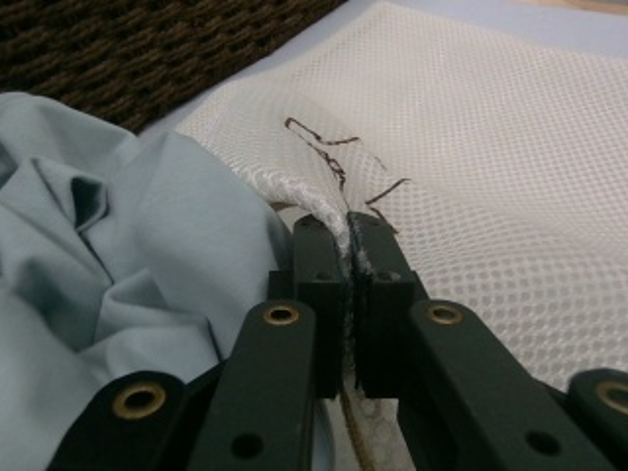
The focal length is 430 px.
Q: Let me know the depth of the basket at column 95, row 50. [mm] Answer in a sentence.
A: The basket at column 95, row 50 sits 231 mm from the camera.
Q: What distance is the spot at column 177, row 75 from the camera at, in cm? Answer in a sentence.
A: From the lens, the spot at column 177, row 75 is about 27.4 cm away.
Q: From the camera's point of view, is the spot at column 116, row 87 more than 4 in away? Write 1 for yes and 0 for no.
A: 1
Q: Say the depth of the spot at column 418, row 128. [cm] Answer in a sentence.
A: The spot at column 418, row 128 has a depth from the camera of 23.9 cm.
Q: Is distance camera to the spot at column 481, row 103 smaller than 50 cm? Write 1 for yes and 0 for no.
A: 1
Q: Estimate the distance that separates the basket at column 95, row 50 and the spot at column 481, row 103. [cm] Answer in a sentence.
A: From the basket at column 95, row 50 to the spot at column 481, row 103 it is 21.9 cm.
